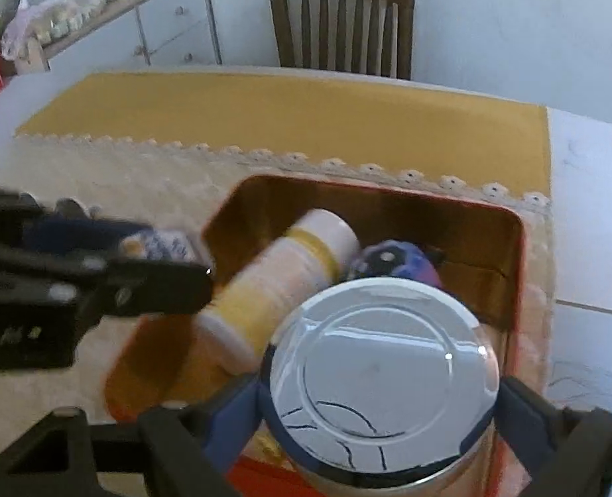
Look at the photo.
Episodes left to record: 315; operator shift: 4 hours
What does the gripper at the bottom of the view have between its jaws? A round can with a silvery end
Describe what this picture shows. A robot gripper is in the foreground, above a table with a yellow cloth and a lace-like trim. Below it is a red-rimmed tray with a gold-brown inside, containing a yellow and white cylinder and a dark bluish-purple item. A wooden chair back and some pale drawers can be seen behind the table.
Work out how far pixel (457, 393) is from the camera's viewpoint. In millimeters, please. Return JSON. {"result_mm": 118}
What's nearer the camera in this picture, pixel (403, 20) or the round tin at (381, 378)? Return JSON. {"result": "round tin at (381, 378)"}
Let me know the depth of pixel (409, 0). In millimeters, please. Return JSON. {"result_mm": 896}
Roughly how much farther back than pixel (188, 107) is pixel (582, 48), in millimeters? Return JSON. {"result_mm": 421}
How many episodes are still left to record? 315 episodes
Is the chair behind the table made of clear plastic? No, the chair looks like brown wood with upright slats.
